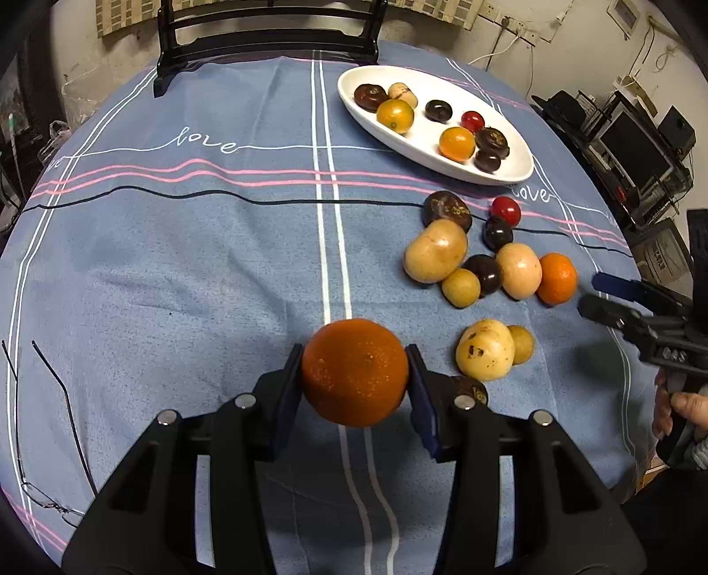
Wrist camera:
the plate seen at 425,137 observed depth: 26.7cm.
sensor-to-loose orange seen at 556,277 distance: 17.9cm.
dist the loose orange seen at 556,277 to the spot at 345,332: 18.8cm.
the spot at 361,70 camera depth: 27.9cm.
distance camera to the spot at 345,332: 10.3cm.
